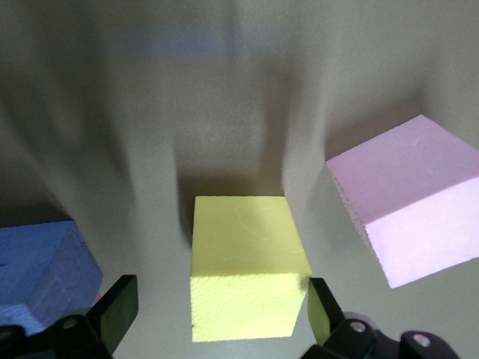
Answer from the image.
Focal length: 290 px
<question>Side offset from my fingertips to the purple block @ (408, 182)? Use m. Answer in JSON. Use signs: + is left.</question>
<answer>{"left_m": -0.090}</answer>
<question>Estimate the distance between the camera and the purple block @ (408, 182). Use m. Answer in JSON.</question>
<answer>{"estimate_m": 0.139}</answer>
